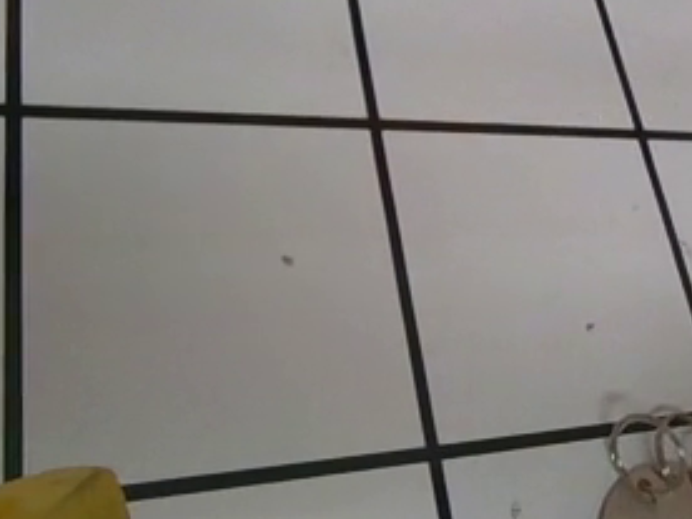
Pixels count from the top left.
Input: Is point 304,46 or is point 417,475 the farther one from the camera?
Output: point 304,46
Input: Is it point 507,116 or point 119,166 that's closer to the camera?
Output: point 119,166
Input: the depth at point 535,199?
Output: 31.2 centimeters
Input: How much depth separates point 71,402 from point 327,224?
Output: 3.8 centimeters
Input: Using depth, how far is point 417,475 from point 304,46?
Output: 13.3 centimeters
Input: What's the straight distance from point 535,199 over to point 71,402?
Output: 14.8 centimeters
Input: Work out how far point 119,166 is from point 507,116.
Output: 12.4 centimeters
